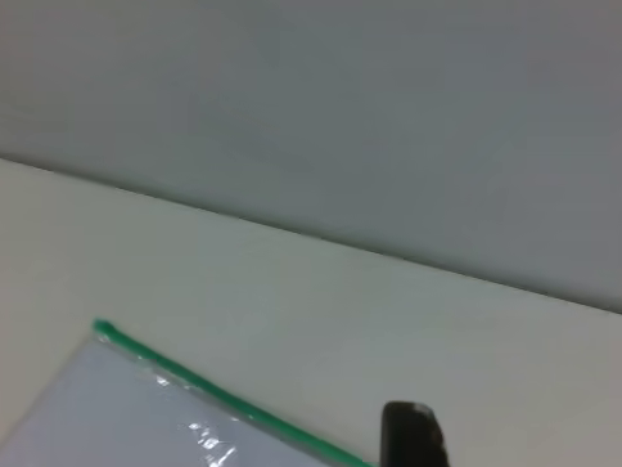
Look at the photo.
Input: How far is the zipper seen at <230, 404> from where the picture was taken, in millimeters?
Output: 686
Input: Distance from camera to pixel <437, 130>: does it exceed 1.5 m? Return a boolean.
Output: false
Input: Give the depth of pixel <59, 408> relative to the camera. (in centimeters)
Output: 68.2
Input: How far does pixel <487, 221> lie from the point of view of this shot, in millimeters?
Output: 687
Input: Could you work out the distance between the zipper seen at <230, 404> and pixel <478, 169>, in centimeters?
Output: 29.2
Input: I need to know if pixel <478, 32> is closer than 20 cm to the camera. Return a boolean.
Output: false
